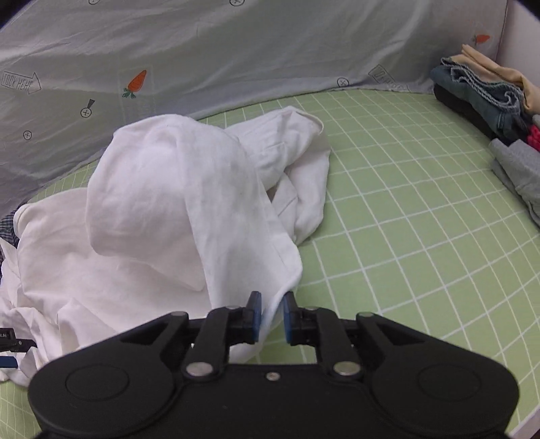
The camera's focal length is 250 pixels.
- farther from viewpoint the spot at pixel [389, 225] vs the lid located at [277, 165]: no lid in this image
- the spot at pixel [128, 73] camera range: 37 cm
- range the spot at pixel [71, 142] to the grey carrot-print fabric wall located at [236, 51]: 44 cm
